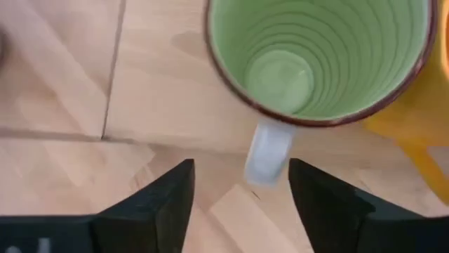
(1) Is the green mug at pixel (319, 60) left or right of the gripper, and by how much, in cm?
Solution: right by 6.0 cm
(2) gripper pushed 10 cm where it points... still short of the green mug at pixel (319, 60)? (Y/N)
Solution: N
